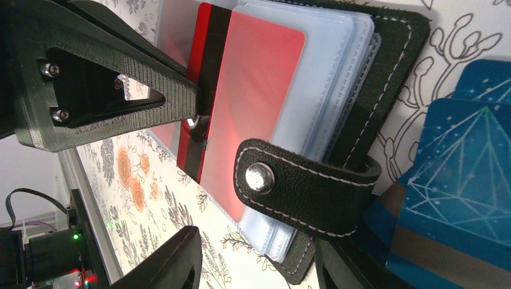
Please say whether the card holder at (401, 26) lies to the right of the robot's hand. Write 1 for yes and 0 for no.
1
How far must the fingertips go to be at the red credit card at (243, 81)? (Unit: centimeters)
6.1 cm
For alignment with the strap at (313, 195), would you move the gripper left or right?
right
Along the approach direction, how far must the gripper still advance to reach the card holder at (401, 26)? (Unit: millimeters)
7 mm
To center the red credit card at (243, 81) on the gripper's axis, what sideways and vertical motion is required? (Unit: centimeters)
left by 0.8 cm; up by 5.1 cm
